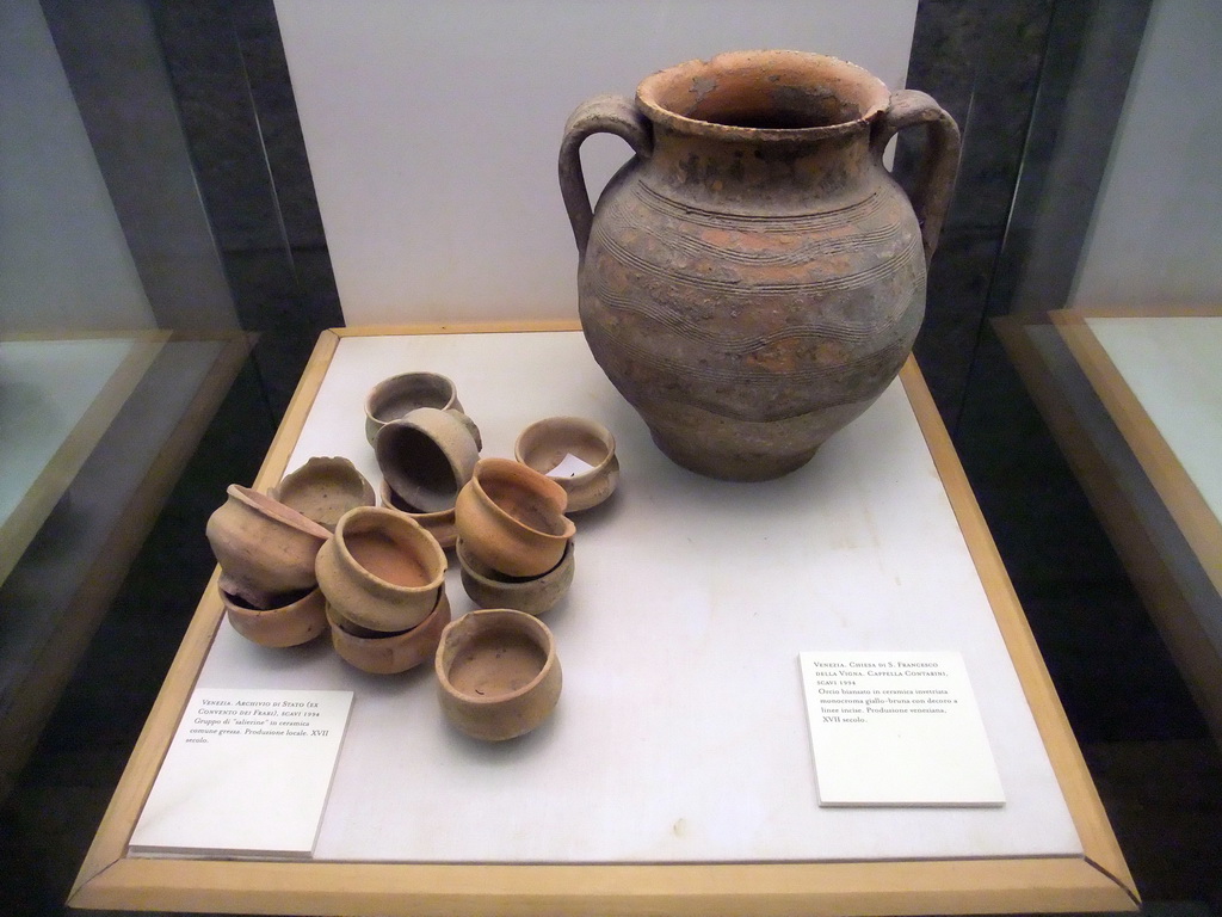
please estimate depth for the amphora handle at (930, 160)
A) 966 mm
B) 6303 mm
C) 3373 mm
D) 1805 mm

A

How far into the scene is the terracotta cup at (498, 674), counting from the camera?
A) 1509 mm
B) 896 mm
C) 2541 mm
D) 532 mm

B

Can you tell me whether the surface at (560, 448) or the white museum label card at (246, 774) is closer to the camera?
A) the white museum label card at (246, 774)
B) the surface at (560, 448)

A

